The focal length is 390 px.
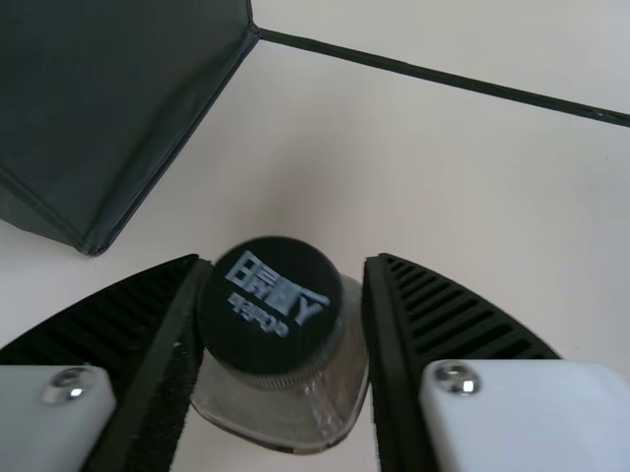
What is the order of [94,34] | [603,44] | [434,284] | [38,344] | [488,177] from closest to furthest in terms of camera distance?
[38,344] → [434,284] → [94,34] → [488,177] → [603,44]

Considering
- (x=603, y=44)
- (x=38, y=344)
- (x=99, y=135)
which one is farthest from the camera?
(x=603, y=44)

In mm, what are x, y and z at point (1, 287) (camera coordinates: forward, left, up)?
(274, 226, -42)

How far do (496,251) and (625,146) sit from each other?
0.543ft

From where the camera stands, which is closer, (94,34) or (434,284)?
(434,284)

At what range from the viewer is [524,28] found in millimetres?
404

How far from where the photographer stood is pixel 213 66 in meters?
0.345

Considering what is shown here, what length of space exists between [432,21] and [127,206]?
361 mm

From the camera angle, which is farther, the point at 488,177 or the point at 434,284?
the point at 488,177

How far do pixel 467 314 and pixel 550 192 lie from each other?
10.62 inches

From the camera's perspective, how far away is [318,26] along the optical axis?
0.408 m

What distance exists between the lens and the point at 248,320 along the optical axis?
9.8 centimetres

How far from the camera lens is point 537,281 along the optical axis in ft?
0.887

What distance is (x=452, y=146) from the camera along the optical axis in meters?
0.329

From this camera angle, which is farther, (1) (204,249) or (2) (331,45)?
(2) (331,45)

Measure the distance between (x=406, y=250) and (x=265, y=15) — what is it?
1.010 ft

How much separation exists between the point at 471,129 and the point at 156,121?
0.869 ft

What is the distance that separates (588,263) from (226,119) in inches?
12.33

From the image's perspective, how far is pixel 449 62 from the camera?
379mm

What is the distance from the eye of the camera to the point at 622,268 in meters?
0.274

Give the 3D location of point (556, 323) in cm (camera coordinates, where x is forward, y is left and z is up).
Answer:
(25.7, -16.3, -6.3)

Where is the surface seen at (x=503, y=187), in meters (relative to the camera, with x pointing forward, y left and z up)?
(0.308, -0.152, 0.034)

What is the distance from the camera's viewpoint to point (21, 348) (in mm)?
79
